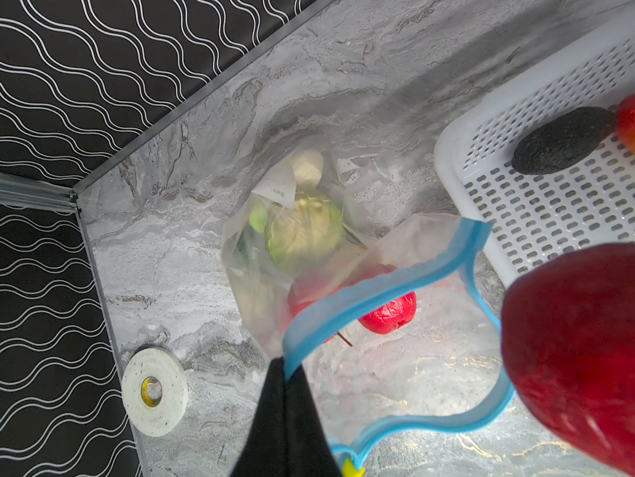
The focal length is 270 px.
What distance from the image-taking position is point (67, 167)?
456mm

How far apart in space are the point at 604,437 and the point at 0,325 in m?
0.61

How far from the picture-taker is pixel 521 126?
29.8cm

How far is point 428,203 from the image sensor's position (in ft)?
1.16

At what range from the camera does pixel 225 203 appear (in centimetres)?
40.7

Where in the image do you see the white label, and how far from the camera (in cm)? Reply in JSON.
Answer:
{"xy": [277, 190], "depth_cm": 33.4}

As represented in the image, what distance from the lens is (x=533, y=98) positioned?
0.854ft

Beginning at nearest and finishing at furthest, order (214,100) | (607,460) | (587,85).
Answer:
1. (607,460)
2. (587,85)
3. (214,100)

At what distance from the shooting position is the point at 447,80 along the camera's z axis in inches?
14.05

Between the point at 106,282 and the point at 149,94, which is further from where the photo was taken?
the point at 106,282

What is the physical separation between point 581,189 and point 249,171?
403 millimetres

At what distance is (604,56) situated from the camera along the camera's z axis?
0.824 feet

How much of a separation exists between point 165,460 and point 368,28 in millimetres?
673

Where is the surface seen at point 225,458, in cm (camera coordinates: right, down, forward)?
(-13.4, 29.1, 38.6)

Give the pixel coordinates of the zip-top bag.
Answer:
[244, 264]

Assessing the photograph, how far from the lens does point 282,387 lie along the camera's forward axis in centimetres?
8.0

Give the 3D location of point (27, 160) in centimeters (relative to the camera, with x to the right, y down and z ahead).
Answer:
(-50.6, -12.6, 40.4)

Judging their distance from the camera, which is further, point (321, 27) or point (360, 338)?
point (321, 27)

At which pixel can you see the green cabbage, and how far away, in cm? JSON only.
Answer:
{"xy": [304, 235], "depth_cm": 33.3}

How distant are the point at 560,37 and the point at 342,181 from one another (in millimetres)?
295
